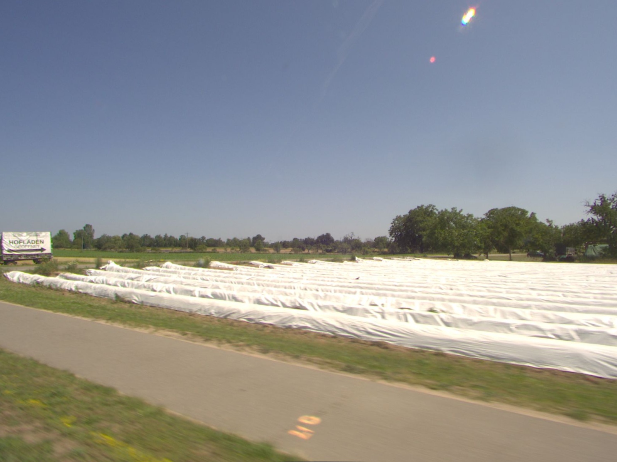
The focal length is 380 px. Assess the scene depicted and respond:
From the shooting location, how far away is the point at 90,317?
966 cm

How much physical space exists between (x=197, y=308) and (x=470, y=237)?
55916 mm

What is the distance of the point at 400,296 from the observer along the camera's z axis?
14834 mm

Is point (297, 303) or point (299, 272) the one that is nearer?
point (297, 303)

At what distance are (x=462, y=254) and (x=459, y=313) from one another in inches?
2439

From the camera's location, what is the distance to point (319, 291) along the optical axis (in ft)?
55.6

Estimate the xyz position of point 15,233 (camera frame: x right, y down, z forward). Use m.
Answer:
(-25.88, 0.27, 34.16)

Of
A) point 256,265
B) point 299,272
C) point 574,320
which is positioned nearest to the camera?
point 574,320

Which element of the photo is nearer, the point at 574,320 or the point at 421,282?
the point at 574,320

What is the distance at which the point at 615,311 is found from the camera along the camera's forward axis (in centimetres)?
1100

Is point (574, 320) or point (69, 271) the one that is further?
point (69, 271)

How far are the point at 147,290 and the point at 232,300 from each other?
17.4 feet

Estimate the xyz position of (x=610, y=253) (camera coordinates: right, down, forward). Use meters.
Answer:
(41.77, 2.93, 51.13)

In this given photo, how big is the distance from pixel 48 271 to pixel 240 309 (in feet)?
57.9

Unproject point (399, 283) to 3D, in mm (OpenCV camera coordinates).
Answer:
(4696, 2586, 19340)

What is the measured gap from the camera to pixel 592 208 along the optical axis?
53744 millimetres

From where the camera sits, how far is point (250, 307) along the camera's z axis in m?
11.3

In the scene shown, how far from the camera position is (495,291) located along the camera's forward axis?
54.1 feet

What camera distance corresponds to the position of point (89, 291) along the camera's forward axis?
16200 millimetres

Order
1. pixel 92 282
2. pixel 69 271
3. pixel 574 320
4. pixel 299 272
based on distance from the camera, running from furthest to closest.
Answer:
1. pixel 299 272
2. pixel 69 271
3. pixel 92 282
4. pixel 574 320

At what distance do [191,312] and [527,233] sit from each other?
59926 millimetres

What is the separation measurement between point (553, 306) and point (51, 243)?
39.9 meters

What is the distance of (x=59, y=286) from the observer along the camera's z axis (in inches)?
697
